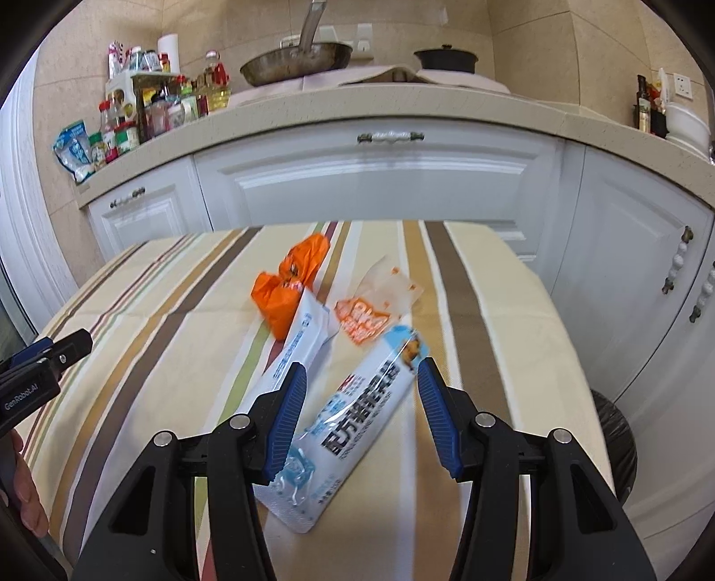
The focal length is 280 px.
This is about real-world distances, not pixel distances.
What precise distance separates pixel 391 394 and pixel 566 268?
2.076ft

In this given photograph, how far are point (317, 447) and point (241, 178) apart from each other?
1.688 feet

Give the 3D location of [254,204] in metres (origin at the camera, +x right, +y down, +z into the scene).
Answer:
(-0.217, -0.193, 0.503)

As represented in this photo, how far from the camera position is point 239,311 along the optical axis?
249mm

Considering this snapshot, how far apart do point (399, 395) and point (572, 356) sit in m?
0.150

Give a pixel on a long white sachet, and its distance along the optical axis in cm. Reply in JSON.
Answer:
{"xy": [299, 339], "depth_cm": 16.9}

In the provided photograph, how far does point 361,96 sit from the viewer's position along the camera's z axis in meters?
0.372

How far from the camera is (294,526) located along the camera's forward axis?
10.2 cm

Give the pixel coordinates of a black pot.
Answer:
(447, 58)

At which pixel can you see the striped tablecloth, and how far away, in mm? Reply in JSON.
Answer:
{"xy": [464, 313], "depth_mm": 223}

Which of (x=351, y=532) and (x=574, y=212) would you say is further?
(x=574, y=212)

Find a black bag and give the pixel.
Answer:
(612, 429)

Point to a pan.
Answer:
(294, 62)

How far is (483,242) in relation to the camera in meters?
0.328

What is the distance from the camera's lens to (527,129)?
1.338 feet

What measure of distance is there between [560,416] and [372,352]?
13.5 centimetres

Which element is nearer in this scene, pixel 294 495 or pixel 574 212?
pixel 294 495

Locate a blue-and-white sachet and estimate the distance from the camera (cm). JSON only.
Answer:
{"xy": [352, 415], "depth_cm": 13.4}

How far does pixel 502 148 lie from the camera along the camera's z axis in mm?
442

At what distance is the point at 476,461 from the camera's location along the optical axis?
63 millimetres

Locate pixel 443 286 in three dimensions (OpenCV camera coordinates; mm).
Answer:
(79, -13, 254)

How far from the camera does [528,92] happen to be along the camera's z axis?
580 mm

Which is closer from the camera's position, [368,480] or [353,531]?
[353,531]
